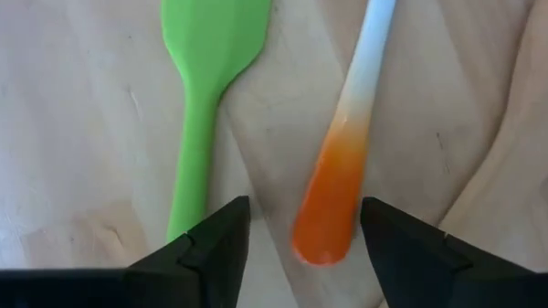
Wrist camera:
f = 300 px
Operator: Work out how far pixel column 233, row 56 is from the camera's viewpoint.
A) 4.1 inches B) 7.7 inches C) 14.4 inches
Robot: A
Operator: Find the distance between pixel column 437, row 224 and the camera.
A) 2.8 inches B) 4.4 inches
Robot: B
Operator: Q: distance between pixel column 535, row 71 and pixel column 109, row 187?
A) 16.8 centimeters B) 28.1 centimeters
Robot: A
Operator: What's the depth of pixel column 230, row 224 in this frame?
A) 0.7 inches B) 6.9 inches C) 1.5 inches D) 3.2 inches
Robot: D
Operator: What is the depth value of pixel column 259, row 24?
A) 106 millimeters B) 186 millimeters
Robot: A
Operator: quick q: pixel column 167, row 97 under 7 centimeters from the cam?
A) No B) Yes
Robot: A
